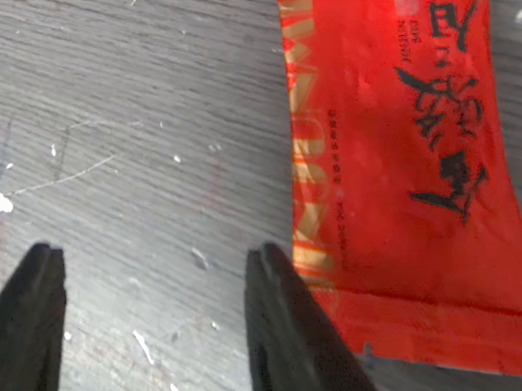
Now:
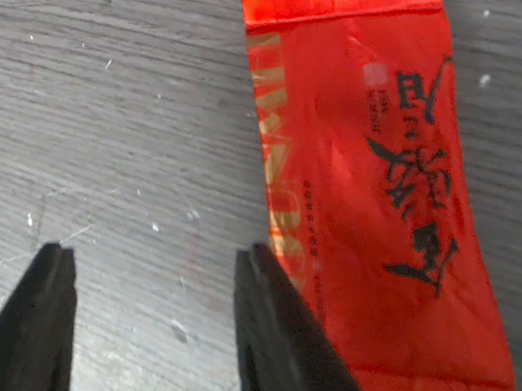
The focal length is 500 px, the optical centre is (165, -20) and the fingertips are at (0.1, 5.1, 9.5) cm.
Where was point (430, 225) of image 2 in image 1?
[459, 153]
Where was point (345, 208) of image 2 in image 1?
[371, 136]
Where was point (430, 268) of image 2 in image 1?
[458, 195]
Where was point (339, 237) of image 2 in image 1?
[363, 164]
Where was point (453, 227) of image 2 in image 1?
[483, 155]
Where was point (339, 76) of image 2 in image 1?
[369, 6]
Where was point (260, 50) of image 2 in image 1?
out of view
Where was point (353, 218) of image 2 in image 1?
[379, 145]
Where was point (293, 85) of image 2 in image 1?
[321, 15]
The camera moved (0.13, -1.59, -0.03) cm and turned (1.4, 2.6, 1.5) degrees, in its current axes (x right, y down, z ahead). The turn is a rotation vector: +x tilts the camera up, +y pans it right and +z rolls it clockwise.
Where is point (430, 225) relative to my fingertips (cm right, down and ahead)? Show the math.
In image 1: (459, 153)
Lens distortion: small
Corrected for the turn = (459, 153) rotated by (-1.4, -2.6, -1.5) degrees = (436, 155)
Shift in y = 155 − 225 = -70 px
Pixels from centre = 155 − (-20) = 175 px
Depth = (focal length × move down − pixels from centre × move ahead) ÷ shift = (500 × (-1.59) − 175 × (-0.03)) ÷ (-70) = (-795 − (-5.25)) ÷ (-70) = -789.75 ÷ (-70) = 11.3 cm
Right of the camera ≈ 6.0 cm
Down from the camera ≈ 5.2 cm
From the fingertips = (right, down, depth) − fingertips = (6.0, 5.2, 11.3) − (0.1, 5.1, 9.5) = (5.9, 0.1, 1.8) cm
Would closing now pinch that exact spot? no
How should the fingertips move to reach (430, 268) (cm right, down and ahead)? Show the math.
In image 1: (458, 195)
Lens distortion: small
Corrected for the turn = (458, 195) rotated by (-1.4, -2.6, -1.5) degrees = (437, 197)
Shift in y = 197 − 268 = -71 px
Pixels from centre = 197 − (-20) = 217 px
Depth = (focal length × move down − pixels from centre × move ahead) ÷ shift = (500 × (-1.59) − 217 × (-0.03)) ÷ (-71) = (-795 − (-6.51)) ÷ (-71) = -788.49 ÷ (-71) = 11.1 cm
Right of the camera ≈ 5.9 cm
Down from the camera ≈ 6.0 cm
From the fingertips = (right, down, depth) − fingertips = (5.9, 6.0, 11.1) − (0.1, 5.1, 9.5) = (5.8, 0.9, 1.6) cm
Would closing now pinch that exact spot? no
